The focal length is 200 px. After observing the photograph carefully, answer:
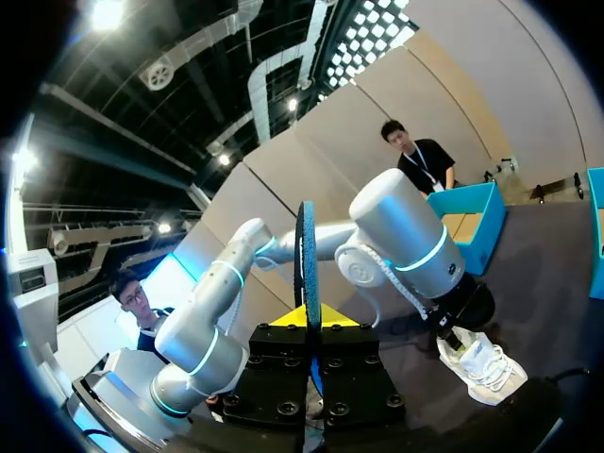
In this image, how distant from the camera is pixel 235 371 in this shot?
266 mm

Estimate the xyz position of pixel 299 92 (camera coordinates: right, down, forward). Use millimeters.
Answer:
(-489, -4288, 5027)

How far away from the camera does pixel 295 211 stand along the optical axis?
66.83 inches

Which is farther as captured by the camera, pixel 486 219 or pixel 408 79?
pixel 408 79

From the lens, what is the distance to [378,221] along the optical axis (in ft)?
0.753

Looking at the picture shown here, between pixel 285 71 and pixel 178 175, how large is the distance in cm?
426.2

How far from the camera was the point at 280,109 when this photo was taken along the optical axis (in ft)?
17.539

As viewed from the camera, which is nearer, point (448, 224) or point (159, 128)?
point (448, 224)

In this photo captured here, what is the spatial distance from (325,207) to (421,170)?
3.016ft

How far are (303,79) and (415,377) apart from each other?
6.701 metres

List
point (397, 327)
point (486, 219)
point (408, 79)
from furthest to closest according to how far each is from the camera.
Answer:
point (408, 79), point (397, 327), point (486, 219)

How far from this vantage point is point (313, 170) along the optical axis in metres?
1.797

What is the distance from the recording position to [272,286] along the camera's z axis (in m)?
1.961

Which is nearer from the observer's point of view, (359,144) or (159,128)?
(359,144)

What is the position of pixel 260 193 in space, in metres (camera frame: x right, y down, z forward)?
(-0.475, -0.327, 1.636)

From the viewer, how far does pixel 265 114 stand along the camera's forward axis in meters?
4.941

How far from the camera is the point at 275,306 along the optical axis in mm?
1998

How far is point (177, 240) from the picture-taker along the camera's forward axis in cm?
543.0

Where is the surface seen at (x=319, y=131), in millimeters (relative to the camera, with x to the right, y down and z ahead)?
(39, -989, 1782)

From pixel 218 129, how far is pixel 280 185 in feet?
15.661

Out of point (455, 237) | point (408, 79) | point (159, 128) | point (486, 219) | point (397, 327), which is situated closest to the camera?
point (486, 219)

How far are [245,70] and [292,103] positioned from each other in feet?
6.840

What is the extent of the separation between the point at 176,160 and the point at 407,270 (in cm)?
626.5
